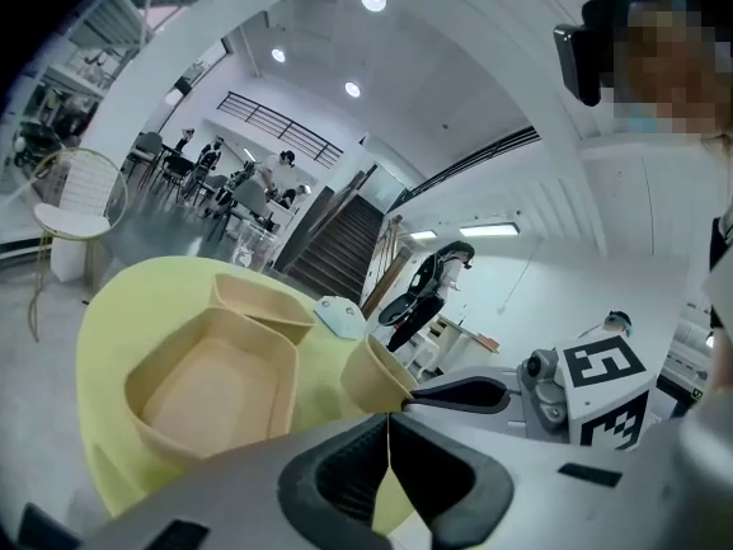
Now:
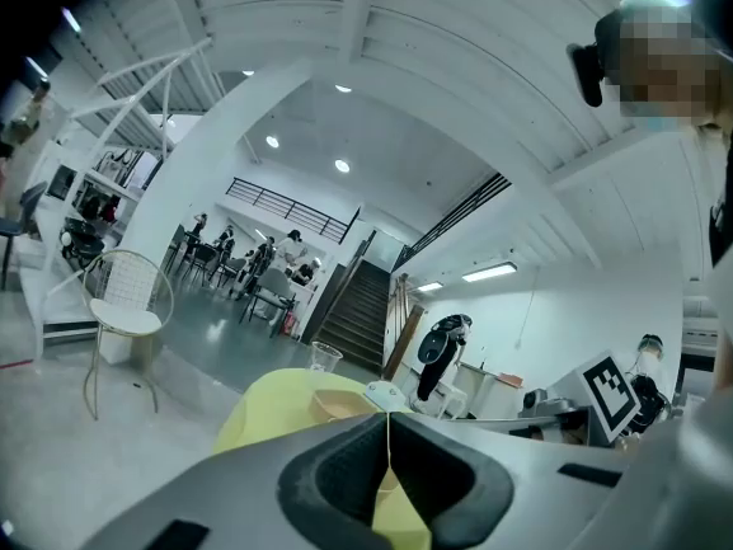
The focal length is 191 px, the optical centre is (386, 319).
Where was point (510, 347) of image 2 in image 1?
[492, 310]
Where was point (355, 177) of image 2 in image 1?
[364, 104]
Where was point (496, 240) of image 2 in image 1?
[504, 197]
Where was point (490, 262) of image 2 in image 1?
[493, 219]
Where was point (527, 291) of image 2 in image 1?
[524, 259]
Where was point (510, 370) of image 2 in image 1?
[488, 332]
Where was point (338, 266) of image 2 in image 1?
[326, 188]
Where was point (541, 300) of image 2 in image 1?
[536, 271]
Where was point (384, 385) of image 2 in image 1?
[340, 302]
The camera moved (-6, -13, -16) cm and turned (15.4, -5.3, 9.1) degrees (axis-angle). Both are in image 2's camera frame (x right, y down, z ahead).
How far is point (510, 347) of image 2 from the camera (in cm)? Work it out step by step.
Match in image 1: (492, 310)
Lens distortion: too large to triangulate
Depth ≈ 248.1 cm
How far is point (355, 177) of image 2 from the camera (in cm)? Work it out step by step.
Match in image 1: (364, 104)
Lens distortion: too large to triangulate
Depth ≈ 591.8 cm
